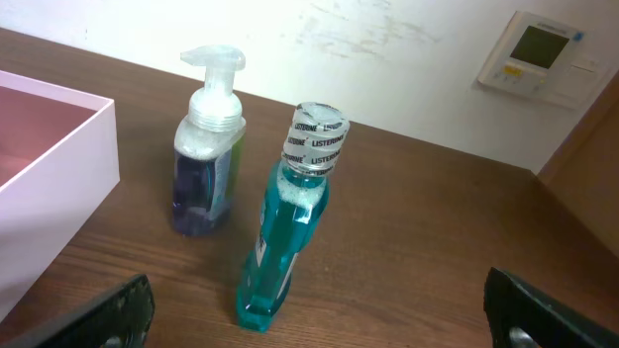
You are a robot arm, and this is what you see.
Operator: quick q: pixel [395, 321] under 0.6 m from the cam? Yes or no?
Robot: Yes.
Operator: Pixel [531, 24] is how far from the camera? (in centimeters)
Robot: Approx. 53 cm.
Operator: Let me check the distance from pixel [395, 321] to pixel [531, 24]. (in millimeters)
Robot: Approx. 539 mm.
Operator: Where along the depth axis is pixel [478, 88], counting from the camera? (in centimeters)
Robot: Approx. 60 cm.
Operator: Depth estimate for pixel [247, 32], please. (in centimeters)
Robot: Approx. 54 cm.
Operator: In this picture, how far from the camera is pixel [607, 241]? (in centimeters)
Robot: Approx. 53 cm.
